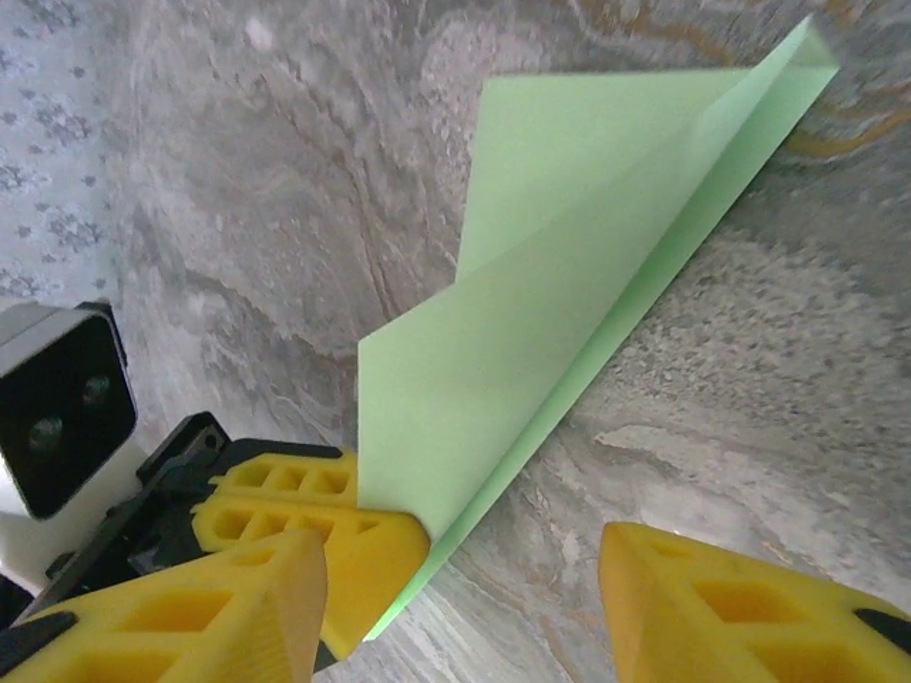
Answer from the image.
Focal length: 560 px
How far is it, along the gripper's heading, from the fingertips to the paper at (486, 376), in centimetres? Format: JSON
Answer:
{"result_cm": 4.4}
